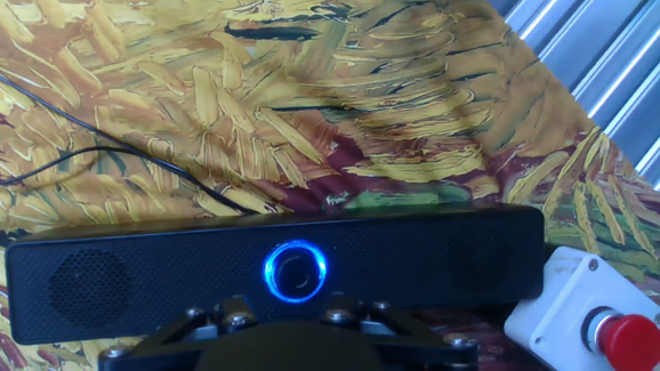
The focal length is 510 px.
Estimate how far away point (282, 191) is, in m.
0.360
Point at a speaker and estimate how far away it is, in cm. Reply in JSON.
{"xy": [105, 280], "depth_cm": 29.4}
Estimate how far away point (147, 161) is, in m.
0.346
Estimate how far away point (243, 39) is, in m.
0.356
